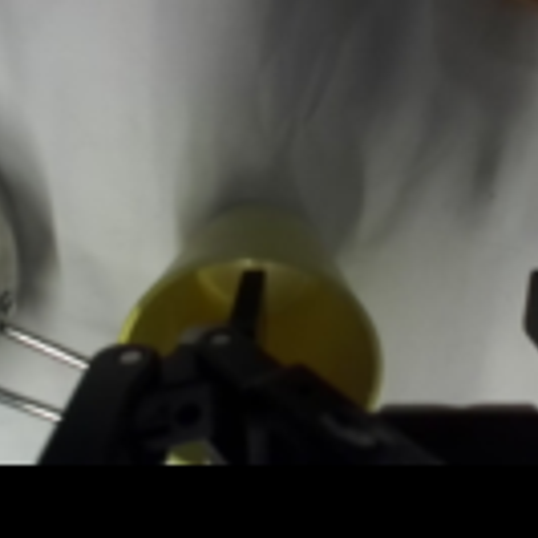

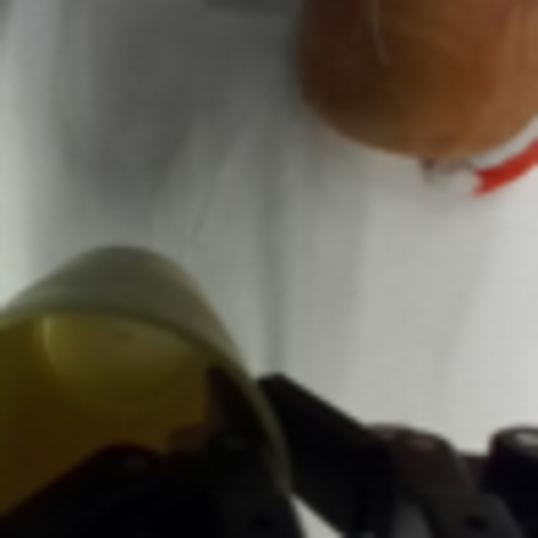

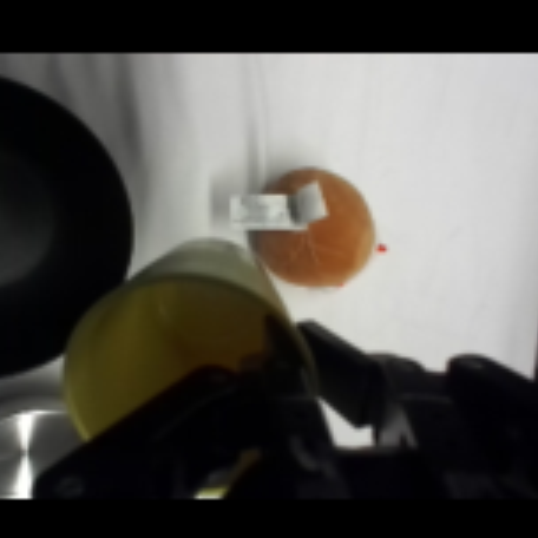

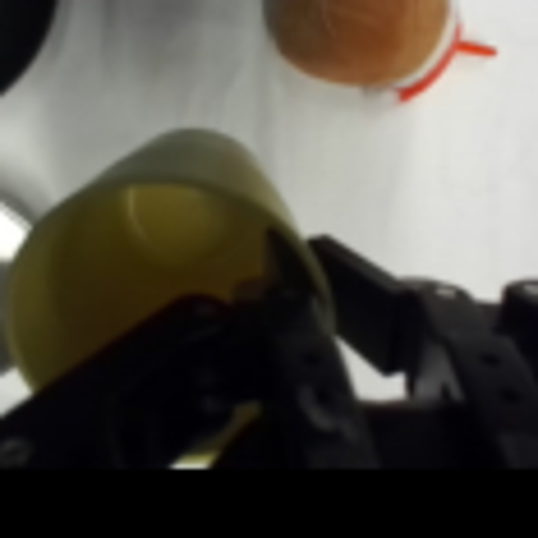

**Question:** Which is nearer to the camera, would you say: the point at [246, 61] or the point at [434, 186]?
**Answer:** The point at [246, 61]

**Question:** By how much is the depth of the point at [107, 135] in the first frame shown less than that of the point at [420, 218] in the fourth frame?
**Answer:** 23.4 centimetres

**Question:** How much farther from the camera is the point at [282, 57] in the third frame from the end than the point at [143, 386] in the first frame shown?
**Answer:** 21.9 centimetres

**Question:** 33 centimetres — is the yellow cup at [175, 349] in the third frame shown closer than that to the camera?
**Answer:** Yes

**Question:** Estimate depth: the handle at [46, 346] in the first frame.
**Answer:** ~19.6 centimetres

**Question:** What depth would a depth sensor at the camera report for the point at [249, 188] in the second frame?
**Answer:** ~32.9 centimetres

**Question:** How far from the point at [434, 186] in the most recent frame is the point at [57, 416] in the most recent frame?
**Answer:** ~38.7 centimetres

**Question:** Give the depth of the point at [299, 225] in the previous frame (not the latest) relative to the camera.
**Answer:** ~33.2 centimetres

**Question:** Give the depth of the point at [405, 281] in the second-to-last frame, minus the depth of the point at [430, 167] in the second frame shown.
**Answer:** 19.5 centimetres

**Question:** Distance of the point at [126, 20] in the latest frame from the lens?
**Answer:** ~33.1 centimetres

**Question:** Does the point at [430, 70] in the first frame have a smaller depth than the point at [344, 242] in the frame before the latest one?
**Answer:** Yes

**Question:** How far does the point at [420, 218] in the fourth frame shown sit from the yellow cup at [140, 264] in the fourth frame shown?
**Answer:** ~28.9 centimetres

